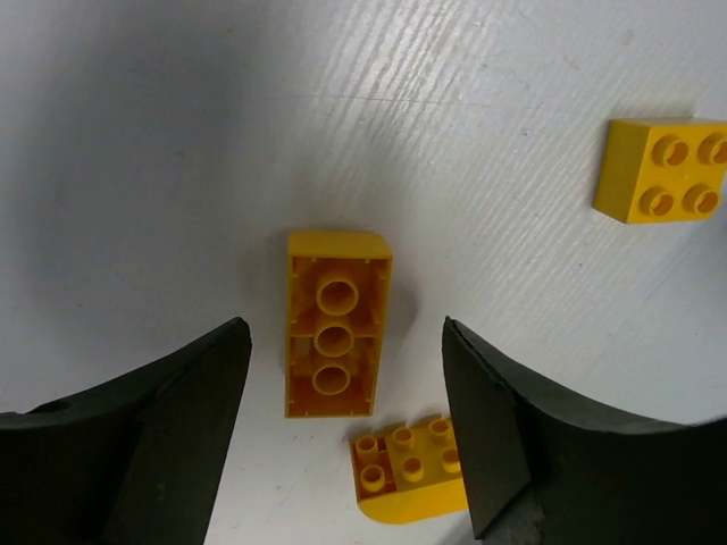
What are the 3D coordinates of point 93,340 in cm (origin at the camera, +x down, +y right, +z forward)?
(2.2, -9.7, 15.8)

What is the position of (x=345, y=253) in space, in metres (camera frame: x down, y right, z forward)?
(-0.008, -0.005, 0.133)

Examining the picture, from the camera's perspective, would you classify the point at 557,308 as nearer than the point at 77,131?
No

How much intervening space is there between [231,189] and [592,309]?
14.8cm

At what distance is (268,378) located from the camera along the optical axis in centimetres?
17.5

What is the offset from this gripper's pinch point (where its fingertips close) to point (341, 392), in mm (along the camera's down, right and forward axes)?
(24, -2, 9)

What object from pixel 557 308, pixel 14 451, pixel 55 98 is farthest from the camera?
pixel 557 308

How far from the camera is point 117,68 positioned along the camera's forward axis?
0.403ft

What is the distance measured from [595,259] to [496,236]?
0.143ft

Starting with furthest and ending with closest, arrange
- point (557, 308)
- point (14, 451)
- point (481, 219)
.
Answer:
point (557, 308) > point (481, 219) > point (14, 451)

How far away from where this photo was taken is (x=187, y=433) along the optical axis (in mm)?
97

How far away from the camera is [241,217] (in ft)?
0.478

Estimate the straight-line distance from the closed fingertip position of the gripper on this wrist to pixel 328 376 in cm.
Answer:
2.0

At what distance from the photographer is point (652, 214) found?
142 mm

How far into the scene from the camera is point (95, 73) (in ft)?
0.402

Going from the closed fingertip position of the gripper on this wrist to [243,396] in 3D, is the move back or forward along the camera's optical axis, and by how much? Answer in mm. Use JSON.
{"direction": "forward", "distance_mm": 28}

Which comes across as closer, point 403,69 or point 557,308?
point 403,69

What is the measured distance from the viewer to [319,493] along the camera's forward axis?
0.208 metres

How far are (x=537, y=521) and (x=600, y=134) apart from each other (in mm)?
129

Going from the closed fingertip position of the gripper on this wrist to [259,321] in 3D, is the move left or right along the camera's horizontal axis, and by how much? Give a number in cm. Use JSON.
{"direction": "left", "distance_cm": 3.2}

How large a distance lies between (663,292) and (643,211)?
0.059 metres

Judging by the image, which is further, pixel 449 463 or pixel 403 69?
pixel 449 463

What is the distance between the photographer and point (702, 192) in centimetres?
14.0

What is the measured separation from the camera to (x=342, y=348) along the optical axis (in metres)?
0.148

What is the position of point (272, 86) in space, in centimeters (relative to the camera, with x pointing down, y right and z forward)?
(-5.7, -2.7, 13.0)

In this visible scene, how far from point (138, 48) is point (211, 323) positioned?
8.9 cm

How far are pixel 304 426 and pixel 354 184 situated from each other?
0.105m
